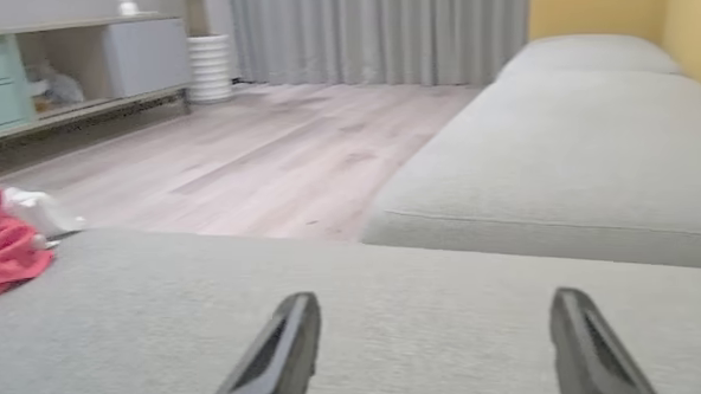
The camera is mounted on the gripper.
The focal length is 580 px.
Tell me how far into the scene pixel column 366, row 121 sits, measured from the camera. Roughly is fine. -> About 2.9 metres.
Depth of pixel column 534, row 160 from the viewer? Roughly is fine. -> Close to 0.7 metres.
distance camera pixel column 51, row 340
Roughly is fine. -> Close to 0.4 metres.
